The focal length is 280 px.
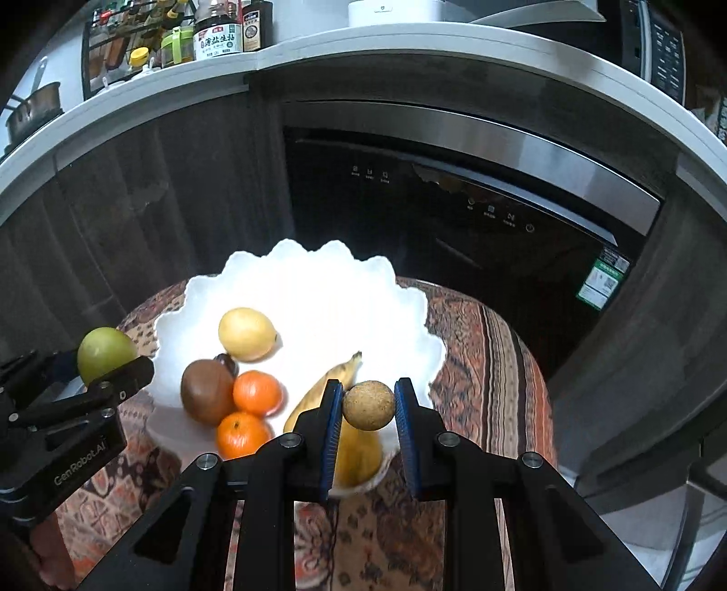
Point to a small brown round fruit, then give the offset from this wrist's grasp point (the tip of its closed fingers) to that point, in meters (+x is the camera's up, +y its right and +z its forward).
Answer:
[368, 404], offset (-0.003, -0.001, -0.013)

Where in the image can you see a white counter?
(363,41)

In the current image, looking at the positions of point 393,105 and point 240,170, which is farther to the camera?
point 240,170

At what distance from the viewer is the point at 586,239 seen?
0.25 m

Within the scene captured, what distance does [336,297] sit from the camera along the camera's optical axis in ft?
1.03

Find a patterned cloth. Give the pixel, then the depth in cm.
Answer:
(491,355), 29.4 cm

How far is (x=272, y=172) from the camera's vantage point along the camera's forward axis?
0.50m

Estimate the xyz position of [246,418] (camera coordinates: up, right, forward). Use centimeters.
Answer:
(-8.6, -10.0, 20.3)

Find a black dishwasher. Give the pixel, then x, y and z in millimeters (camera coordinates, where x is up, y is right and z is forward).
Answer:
(432, 213), at (142, 92, 374)

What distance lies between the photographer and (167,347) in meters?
0.23

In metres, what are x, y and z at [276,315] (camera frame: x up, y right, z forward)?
(-0.003, -0.107, 0.313)

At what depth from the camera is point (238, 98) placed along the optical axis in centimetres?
34.7

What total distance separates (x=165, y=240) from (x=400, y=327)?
423 millimetres

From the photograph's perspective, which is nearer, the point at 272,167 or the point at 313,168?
the point at 313,168

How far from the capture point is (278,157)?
47.0 cm

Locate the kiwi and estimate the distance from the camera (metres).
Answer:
(207, 398), 0.198 metres

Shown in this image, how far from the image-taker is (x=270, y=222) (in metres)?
0.57

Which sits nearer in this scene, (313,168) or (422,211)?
(422,211)

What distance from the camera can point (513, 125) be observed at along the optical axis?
228mm

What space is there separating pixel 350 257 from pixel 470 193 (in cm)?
17.6

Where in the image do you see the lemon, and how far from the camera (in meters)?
(247, 334), 0.252 meters

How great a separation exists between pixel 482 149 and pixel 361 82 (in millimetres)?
192

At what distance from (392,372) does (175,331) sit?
0.758ft
